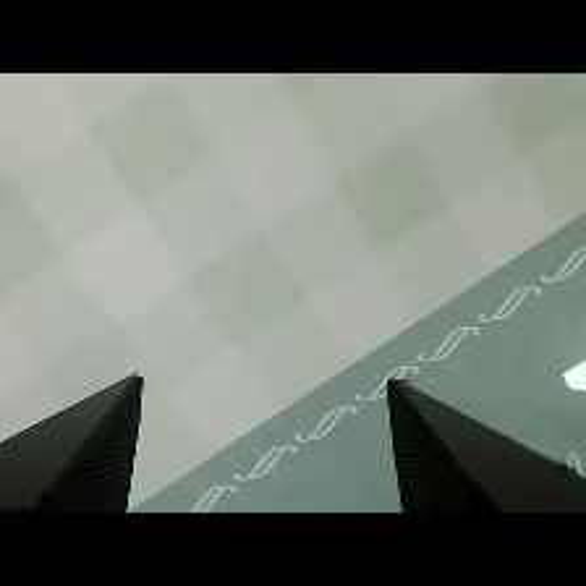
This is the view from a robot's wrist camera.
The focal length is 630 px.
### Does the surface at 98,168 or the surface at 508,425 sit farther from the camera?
The surface at 508,425

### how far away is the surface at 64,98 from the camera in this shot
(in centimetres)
About 26 centimetres

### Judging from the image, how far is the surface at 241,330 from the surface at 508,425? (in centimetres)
About 14 centimetres

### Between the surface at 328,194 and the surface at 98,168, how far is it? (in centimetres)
About 10 centimetres

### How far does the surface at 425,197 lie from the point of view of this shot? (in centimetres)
About 29 centimetres

